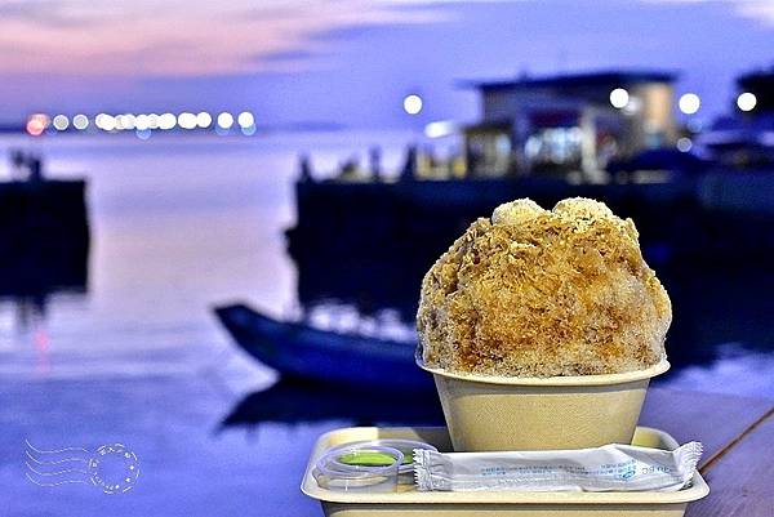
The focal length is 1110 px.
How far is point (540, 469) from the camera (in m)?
0.875
